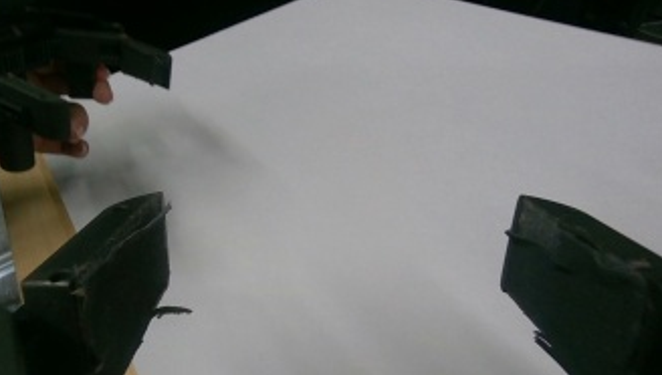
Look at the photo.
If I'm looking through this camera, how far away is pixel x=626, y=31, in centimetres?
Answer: 158.6 centimetres
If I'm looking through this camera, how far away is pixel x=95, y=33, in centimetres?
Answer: 32.2 centimetres
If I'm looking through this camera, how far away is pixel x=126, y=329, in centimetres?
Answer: 7.2 centimetres
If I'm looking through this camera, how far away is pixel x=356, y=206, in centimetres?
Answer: 30.5 centimetres
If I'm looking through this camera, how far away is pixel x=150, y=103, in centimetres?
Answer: 44.8 centimetres
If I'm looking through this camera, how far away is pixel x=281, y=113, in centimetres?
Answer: 40.6 centimetres
